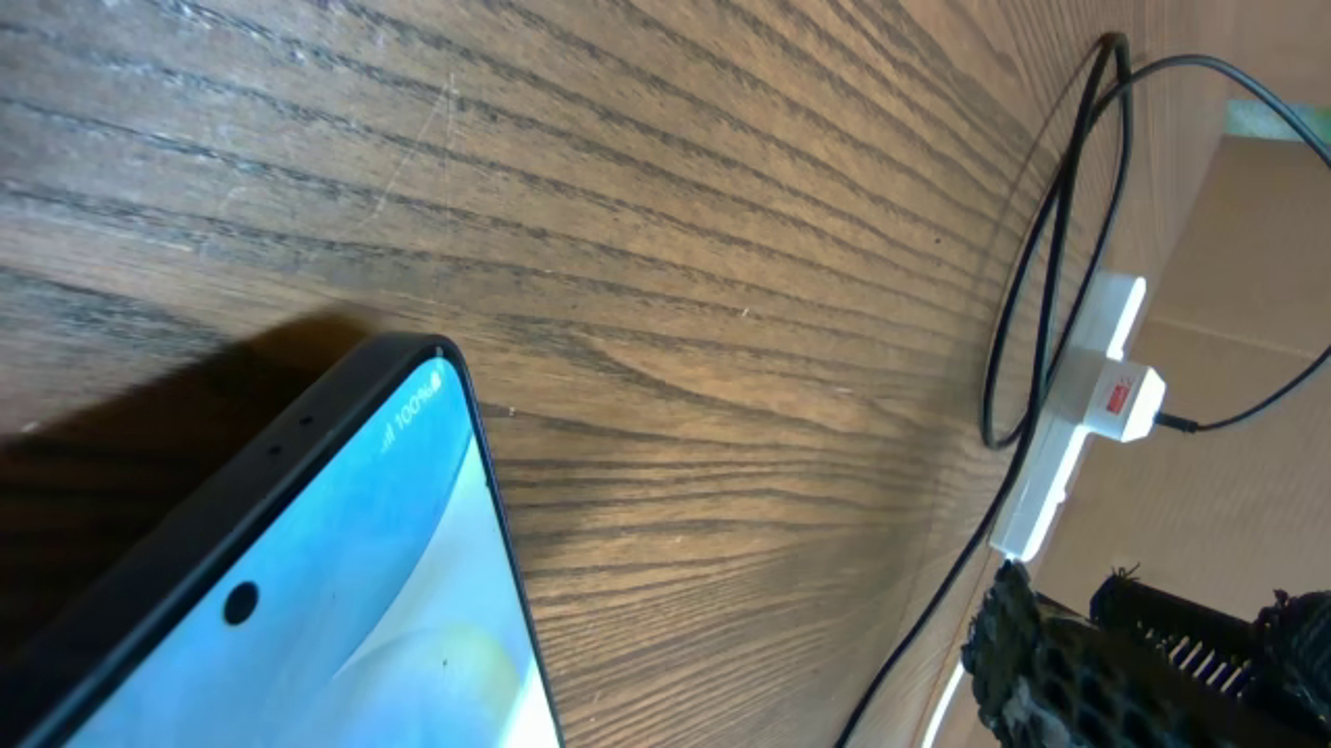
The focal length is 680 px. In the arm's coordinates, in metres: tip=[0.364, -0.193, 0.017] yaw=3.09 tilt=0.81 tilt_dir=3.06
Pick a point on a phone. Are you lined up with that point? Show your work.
Phone: at (306, 620)
Where the gripper would land if lowered straight down: (513, 501)
Gap right in the picture ≈ -0.038 m
Gap up in the picture ≈ 0.017 m (as if seen from straight overhead; perspective puts the point's pixel below the landing spot)
Picture right, in the arm's axes = (cos(yaw), sin(yaw)) = (cos(3.09), sin(3.09)) = (-0.999, 0.052)
Picture up, in the arm's axes = (-sin(yaw), cos(yaw)) = (-0.052, -0.999)
Move = gap right × picture right + gap up × picture up = -0.038 × (-0.999, 0.052) + 0.017 × (-0.052, -0.999) = (0.037, -0.019) m
Target = tip + move = (0.364, -0.193) + (0.037, -0.019) = (0.401, -0.212) m
Distance to move = √(0.037² + (-0.019)²) = 0.042 m
Lined up (within 0.02 m)? 0.042 ≥ 0.02, so no
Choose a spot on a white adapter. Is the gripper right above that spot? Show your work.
White adapter: at (1107, 391)
Where the gripper would land if lowered straight down: (513, 501)
Gap right in the picture ≈ 0.415 m
Gap up in the picture ≈ -0.129 m (as if seen from straight overhead; perspective puts the point's pixel above the landing spot)
Picture right, in the arm's axes = (cos(yaw), sin(yaw)) = (cos(3.09), sin(3.09)) = (-0.999, 0.052)
Picture up, in the arm's axes = (-sin(yaw), cos(yaw)) = (-0.052, -0.999)
Move = gap right × picture right + gap up × picture up = 0.415 × (-0.999, 0.052) + (-0.129) × (-0.052, -0.999) = (-0.408, 0.150) m
Target = tip + move = (0.364, -0.193) + (-0.408, 0.150) = (-0.044, -0.043) m
Distance to move = √((-0.408)² + 0.150²) = 0.435 m
Lined up (within 0.02 m)? 0.435 ≥ 0.02, so no
